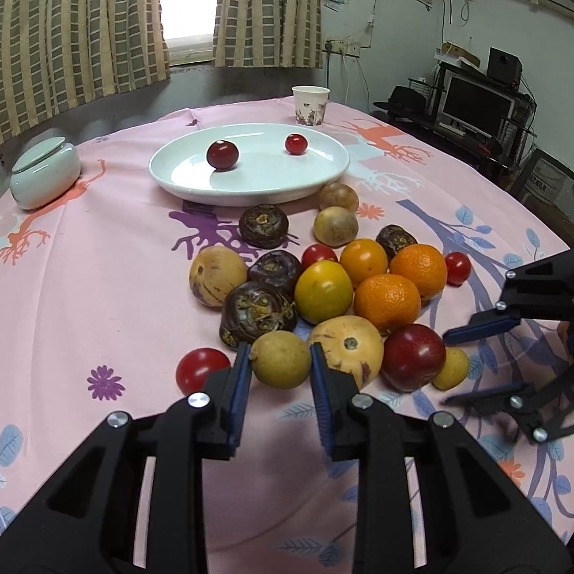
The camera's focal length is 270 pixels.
**Please provide the camera-relative position of the computer monitor as an (x, y, z) triple in inches, using the convention x right, y down, z forward.**
43.4, -38.2, 38.2

